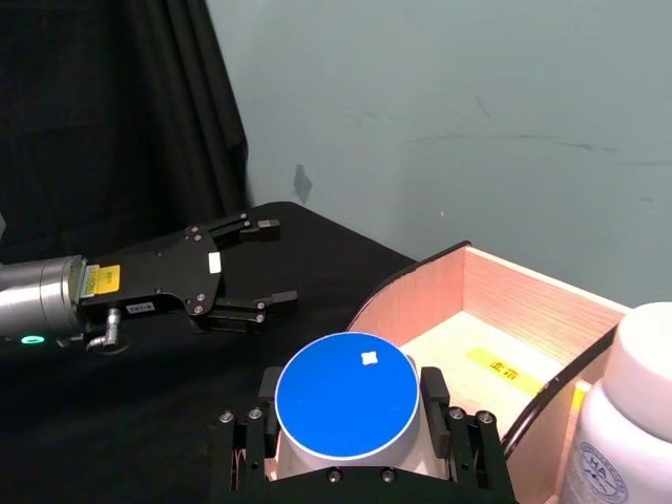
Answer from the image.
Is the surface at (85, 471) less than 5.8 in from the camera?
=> nope
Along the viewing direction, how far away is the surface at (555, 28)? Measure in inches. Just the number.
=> 12.6
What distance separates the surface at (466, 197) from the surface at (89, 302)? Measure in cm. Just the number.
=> 37.1
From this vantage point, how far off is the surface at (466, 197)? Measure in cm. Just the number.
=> 45.5
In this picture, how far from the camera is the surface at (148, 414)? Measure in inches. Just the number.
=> 14.5
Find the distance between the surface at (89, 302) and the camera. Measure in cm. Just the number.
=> 28.1
